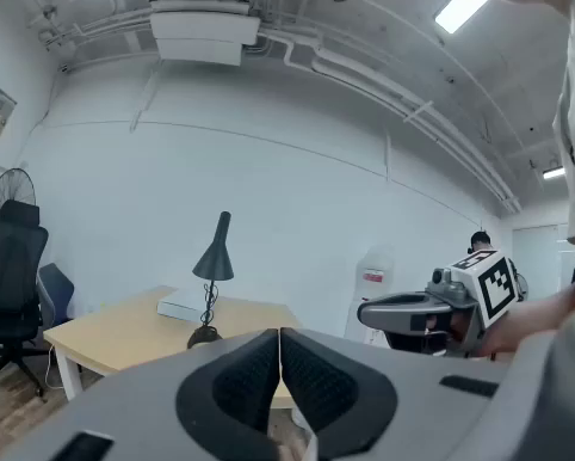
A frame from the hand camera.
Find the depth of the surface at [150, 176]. Roughly 1.24 metres.
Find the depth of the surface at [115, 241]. Roughly 1.10 metres.
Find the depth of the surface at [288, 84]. Roughly 1.69 metres.
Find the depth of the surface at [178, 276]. Roughly 1.22 metres.
